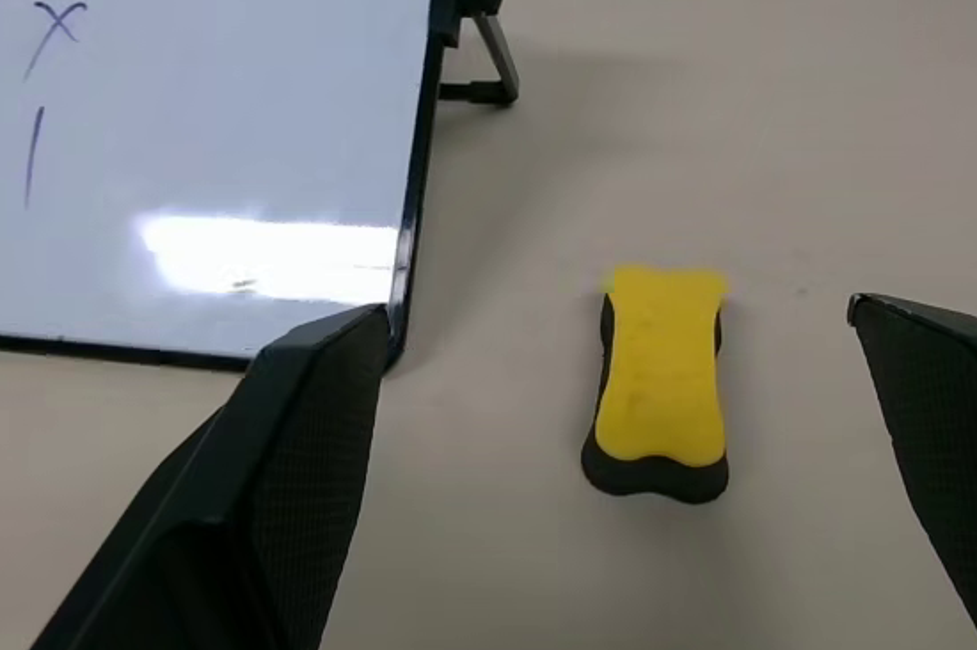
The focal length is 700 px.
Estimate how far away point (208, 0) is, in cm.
23.6
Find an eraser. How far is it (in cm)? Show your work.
Location: (654, 441)
Edge pixels: (600, 380), (716, 388)
Apparent size = √((716 − 600)² + (388 − 380)²) = 116 px
Real size ≈ 3.1 cm
Distance from the camera = focal length × real size / apparent size = 700 × 3.1 / 116 = 18.7 cm
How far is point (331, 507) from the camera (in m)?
0.078
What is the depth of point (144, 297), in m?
0.218
